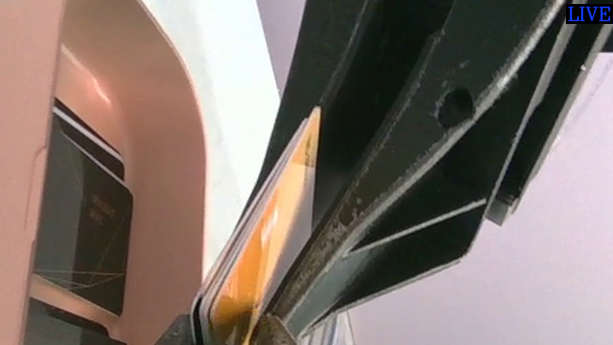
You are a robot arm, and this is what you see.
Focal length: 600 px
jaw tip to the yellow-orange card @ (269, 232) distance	2.8 cm.
